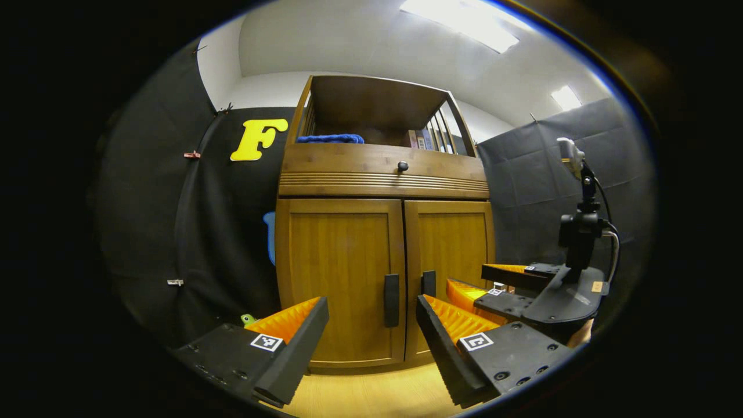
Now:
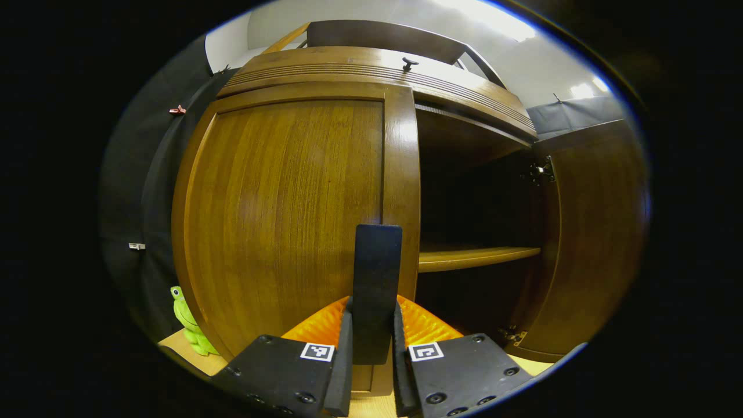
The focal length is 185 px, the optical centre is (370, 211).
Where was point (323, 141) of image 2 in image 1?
[364, 238]
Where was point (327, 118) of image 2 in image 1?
[364, 226]
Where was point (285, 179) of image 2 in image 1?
[350, 257]
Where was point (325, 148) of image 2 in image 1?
[366, 242]
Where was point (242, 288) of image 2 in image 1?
[331, 305]
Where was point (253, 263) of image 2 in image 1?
[339, 293]
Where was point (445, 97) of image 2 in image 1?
[422, 195]
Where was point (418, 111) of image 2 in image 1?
[406, 205]
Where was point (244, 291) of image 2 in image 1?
[333, 306]
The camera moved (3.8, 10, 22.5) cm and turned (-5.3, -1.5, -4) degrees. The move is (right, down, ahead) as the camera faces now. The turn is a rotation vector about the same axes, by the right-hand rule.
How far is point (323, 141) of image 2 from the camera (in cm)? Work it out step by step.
In image 1: (364, 238)
Lens distortion: too large to triangulate
Depth by eye ≈ 15.5 cm
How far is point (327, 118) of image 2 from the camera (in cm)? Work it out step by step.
In image 1: (364, 226)
Lens distortion: too large to triangulate
Depth by eye ≈ 15.7 cm
